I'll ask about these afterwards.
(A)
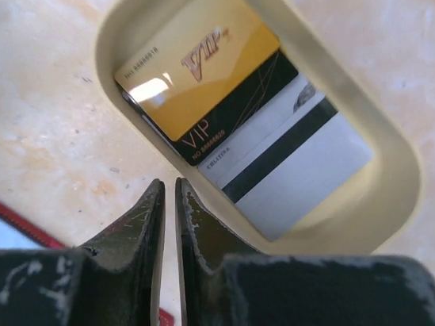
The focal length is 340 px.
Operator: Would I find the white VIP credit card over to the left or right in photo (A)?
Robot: right
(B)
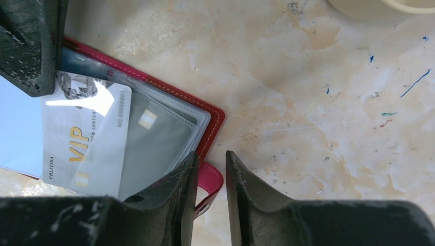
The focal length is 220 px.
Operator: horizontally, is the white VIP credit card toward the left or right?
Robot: left
